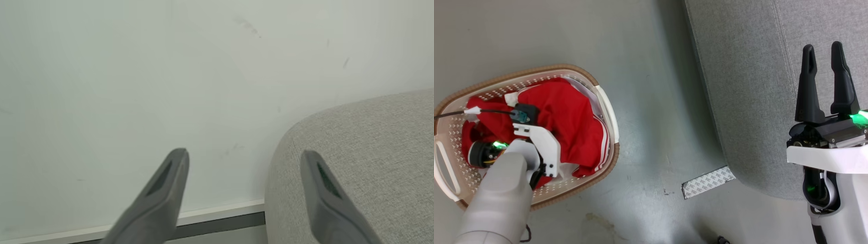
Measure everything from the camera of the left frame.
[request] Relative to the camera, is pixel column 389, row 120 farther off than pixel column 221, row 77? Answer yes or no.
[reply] no
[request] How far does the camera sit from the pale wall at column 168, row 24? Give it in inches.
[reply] 16.3
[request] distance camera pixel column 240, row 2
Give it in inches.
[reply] 15.9
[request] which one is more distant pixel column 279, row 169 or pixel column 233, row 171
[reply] pixel column 233, row 171
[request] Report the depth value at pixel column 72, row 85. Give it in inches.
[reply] 17.9
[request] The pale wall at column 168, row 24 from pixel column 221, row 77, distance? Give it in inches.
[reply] 4.4
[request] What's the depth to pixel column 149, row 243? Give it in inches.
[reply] 3.2
